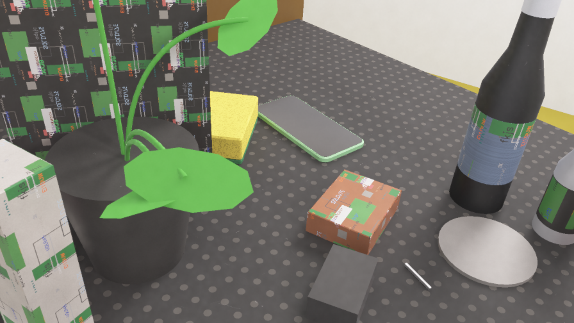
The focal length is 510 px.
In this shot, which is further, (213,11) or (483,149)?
(213,11)

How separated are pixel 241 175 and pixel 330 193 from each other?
0.850ft

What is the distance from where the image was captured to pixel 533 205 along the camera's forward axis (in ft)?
1.888

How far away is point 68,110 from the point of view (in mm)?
458

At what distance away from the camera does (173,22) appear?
43.7cm

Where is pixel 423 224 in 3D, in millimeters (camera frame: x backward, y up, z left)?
(-539, -67, -144)

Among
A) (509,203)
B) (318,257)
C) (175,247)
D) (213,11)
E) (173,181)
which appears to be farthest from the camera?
(213,11)

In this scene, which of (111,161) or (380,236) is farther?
(380,236)

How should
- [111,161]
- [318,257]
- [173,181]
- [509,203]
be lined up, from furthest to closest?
1. [509,203]
2. [318,257]
3. [111,161]
4. [173,181]

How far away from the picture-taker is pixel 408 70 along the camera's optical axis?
860 millimetres

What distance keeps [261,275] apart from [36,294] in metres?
0.216

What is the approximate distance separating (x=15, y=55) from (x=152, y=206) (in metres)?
0.233

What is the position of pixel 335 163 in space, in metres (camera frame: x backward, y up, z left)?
(-0.622, -0.003, -0.059)

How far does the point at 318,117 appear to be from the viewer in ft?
2.283

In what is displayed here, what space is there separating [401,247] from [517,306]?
0.114 meters

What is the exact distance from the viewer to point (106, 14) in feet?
1.376

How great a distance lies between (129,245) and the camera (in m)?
0.414

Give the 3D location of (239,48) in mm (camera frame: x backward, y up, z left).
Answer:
(-355, 79, 33)

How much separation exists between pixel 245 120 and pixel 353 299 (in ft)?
0.930

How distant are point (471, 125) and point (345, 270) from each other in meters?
0.211

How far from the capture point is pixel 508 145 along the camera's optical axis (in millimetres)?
507

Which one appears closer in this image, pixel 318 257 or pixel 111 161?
pixel 111 161

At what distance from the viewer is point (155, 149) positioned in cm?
43.2
